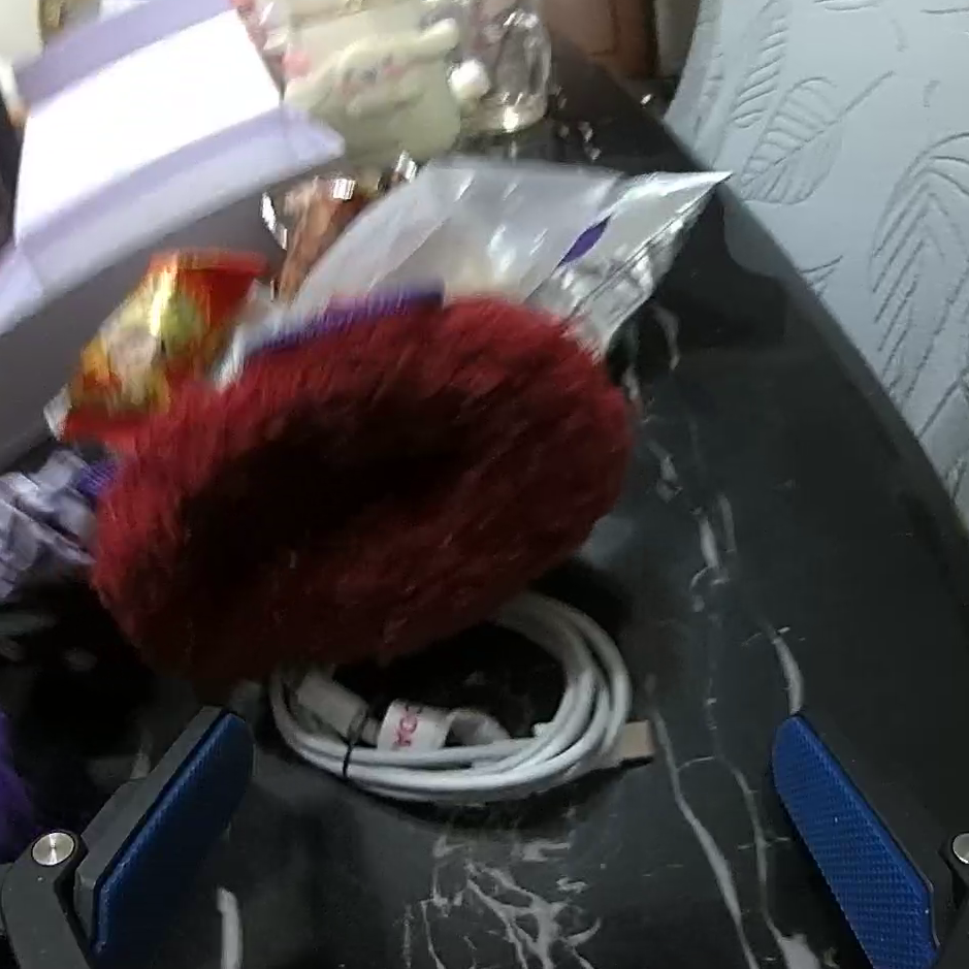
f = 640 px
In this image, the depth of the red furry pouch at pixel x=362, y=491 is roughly 98 mm.
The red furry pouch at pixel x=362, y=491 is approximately 58 mm in width.
